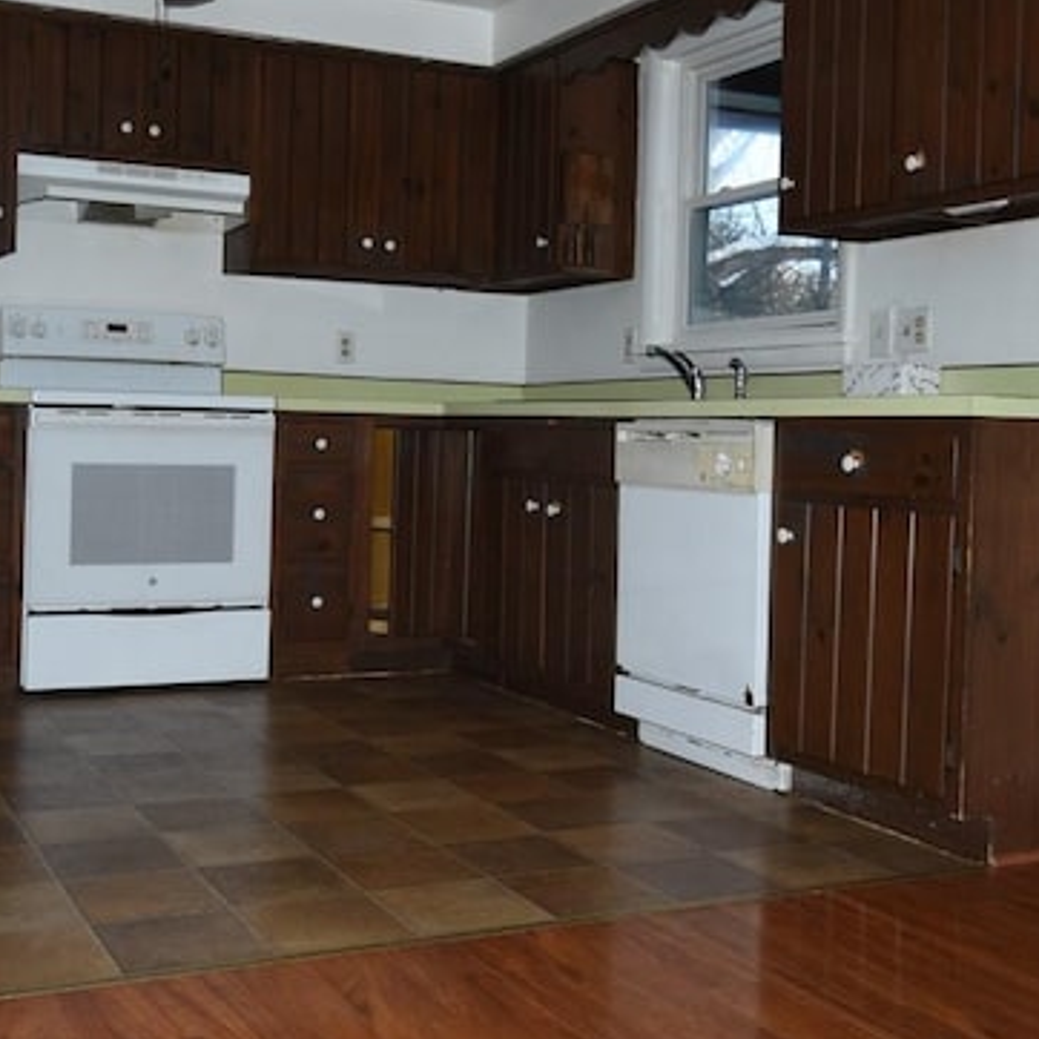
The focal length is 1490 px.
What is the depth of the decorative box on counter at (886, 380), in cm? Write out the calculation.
Endpoints: (843, 378), (941, 378)
True size ≈ 21.7 cm
Apparent size = 941 − 843 = 98 px
Depth = focal length × true size / apparent size = 1490 × 21.7 / 98 = 329.9 cm
